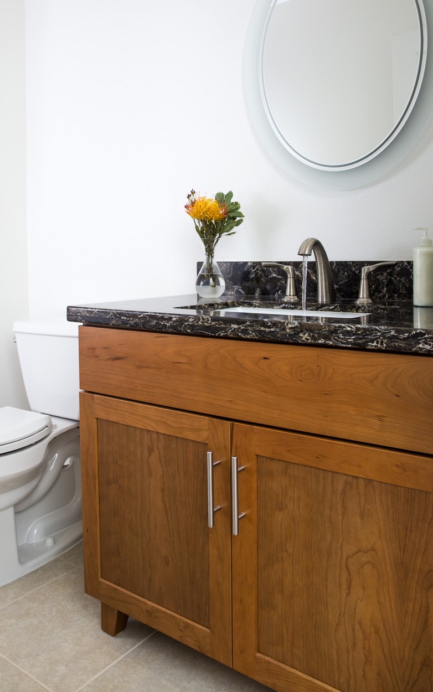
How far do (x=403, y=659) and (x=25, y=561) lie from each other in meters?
1.26

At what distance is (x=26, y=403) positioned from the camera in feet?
7.57

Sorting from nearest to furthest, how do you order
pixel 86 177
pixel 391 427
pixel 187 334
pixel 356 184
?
pixel 391 427 < pixel 187 334 < pixel 356 184 < pixel 86 177

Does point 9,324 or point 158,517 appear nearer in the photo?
point 158,517

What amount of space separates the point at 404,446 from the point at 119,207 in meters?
1.45

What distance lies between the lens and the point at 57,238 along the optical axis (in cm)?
217

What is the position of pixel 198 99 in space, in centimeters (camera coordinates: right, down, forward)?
(-6, -79, 169)

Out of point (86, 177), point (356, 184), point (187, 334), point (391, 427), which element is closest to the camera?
point (391, 427)

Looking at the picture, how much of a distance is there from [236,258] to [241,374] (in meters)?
0.73

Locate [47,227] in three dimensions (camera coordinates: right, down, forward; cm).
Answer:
(-70, -49, 220)

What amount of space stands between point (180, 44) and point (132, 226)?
0.61 m

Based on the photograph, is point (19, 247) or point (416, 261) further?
point (19, 247)

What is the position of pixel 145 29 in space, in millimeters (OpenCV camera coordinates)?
(-242, -1079, 1799)

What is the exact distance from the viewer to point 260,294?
61.9 inches

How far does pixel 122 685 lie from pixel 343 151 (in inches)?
55.7

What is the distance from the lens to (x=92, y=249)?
6.73 ft

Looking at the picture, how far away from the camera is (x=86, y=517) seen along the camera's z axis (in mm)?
1346

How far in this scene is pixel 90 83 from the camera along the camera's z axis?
77.9 inches

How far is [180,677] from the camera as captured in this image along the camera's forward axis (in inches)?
49.4

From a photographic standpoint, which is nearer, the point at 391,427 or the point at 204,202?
the point at 391,427

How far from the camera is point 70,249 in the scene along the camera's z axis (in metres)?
2.12

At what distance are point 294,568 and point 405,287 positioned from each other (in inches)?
28.3

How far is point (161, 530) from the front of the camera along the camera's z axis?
1190 millimetres
